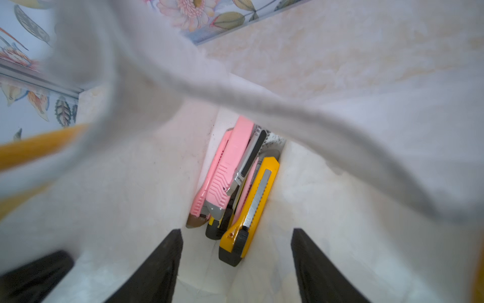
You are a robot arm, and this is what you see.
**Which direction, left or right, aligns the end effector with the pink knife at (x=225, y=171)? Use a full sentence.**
Horizontally, the pink knife at (x=225, y=171) is offset from the gripper to the left.

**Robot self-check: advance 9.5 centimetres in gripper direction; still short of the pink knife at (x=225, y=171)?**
yes

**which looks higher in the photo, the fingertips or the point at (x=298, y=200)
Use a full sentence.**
In the photo, the point at (x=298, y=200) appears higher than the fingertips.

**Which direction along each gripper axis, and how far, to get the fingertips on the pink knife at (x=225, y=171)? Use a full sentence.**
The fingertips will meet the pink knife at (x=225, y=171) after a gripper-frame move of 1.9 centimetres to the left, 5.5 centimetres down and 14.5 centimetres forward.

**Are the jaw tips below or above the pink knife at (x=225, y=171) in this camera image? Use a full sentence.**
The jaw tips appear below the pink knife at (x=225, y=171) in the camera image.

